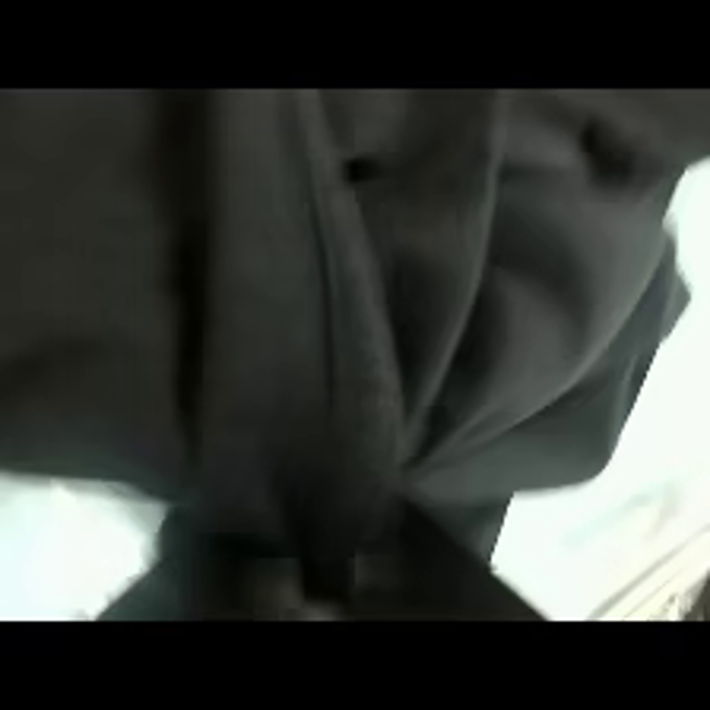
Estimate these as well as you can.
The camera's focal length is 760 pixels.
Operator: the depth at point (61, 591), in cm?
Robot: roughly 17.4 cm
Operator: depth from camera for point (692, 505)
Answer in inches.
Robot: roughly 18.5 in
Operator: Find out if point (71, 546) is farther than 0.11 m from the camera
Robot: yes
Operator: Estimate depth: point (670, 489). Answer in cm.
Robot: roughly 43.4 cm
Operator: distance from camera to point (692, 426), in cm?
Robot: roughly 43.0 cm
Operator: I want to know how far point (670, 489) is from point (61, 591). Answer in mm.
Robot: roughly 365 mm
